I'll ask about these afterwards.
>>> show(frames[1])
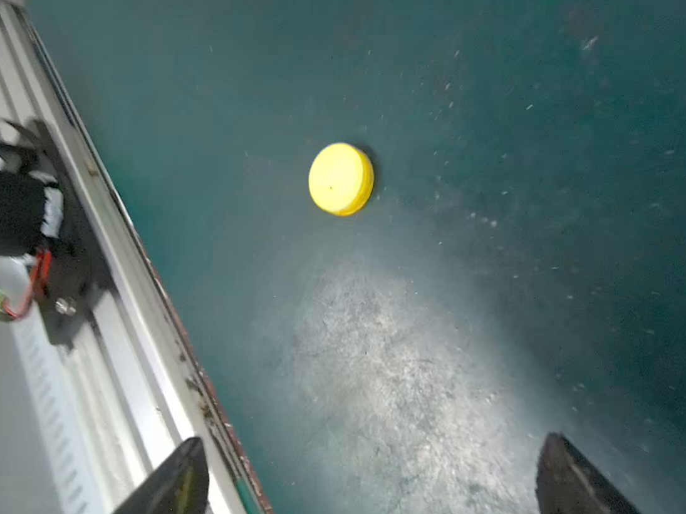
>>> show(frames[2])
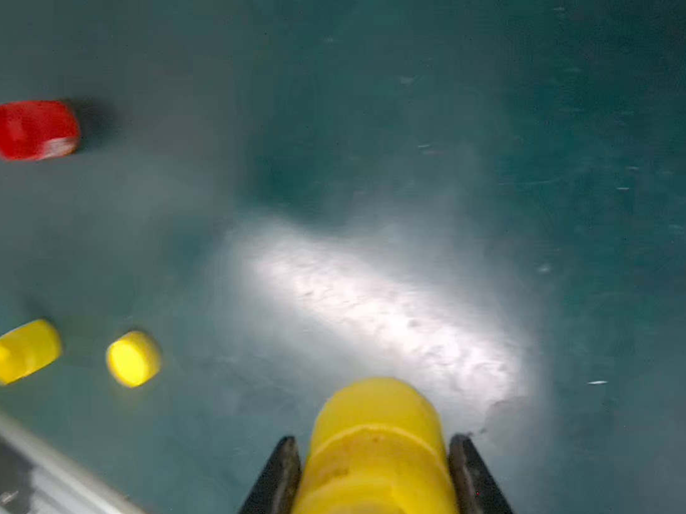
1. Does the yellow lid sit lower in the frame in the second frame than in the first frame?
yes
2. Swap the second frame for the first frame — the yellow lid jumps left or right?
right
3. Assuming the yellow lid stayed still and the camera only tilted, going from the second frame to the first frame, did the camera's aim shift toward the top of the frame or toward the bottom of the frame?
toward the bottom of the frame
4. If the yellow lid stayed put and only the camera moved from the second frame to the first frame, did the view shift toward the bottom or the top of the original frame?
the bottom
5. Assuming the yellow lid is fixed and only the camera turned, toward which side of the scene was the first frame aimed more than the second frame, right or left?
left
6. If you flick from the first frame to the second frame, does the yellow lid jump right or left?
left
